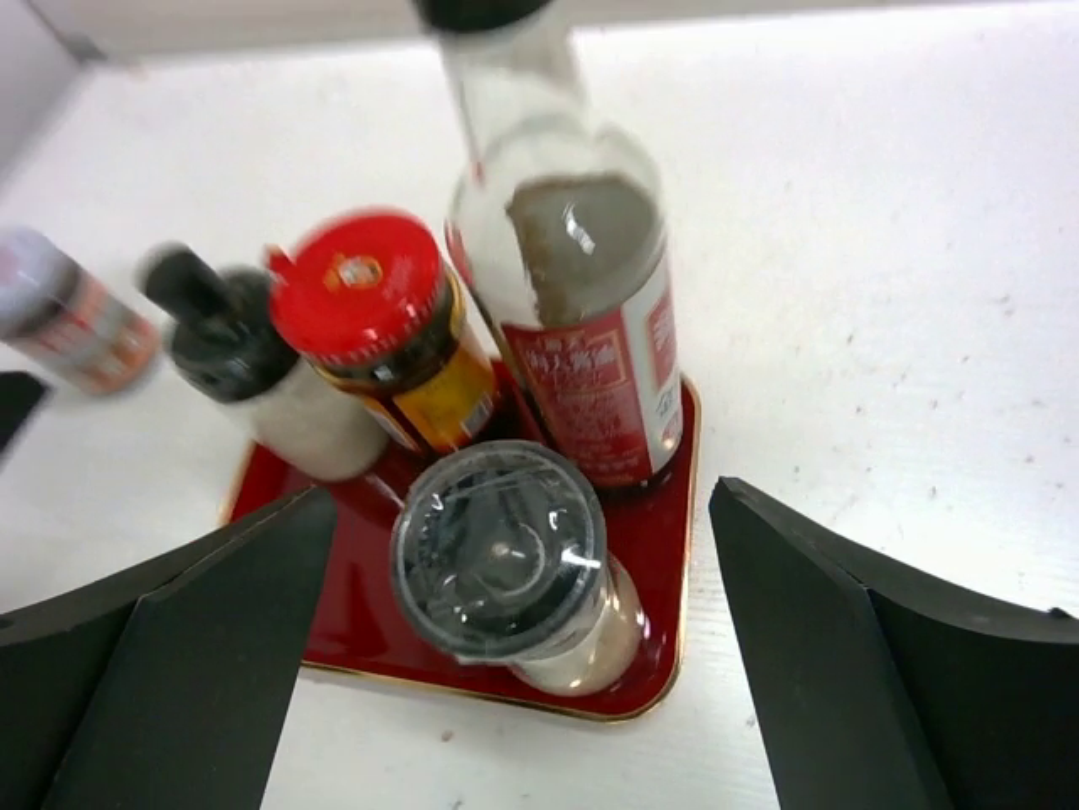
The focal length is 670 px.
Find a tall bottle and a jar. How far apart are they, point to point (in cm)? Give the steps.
Tall bottle: pixel (557, 235), depth ≈ 17.5 cm
Jar: pixel (503, 574), depth ≈ 18.1 cm
Difference in the image plane ≈ 9.2 cm
Depth difference = 18.1 - 17.5 = 0.6 cm
Total distance = sqrt(difference in the image plane^2 + depth difference^2) = sqrt(9.2^2 + 0.6^2) = 9.2 cm
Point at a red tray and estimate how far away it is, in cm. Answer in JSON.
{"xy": [361, 637], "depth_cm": 31.7}
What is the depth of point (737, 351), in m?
0.349
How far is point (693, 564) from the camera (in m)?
0.303
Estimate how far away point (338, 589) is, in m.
0.331
